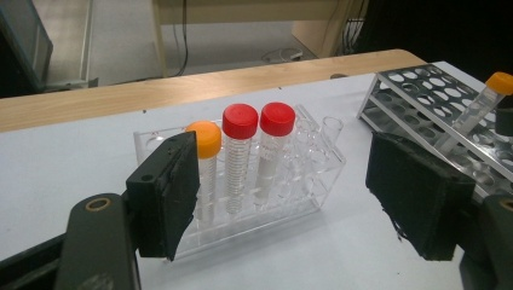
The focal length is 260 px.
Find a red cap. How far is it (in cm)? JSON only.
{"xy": [240, 115], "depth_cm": 15.2}
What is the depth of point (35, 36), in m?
1.371
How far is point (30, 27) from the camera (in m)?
1.332
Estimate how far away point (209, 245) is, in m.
0.225
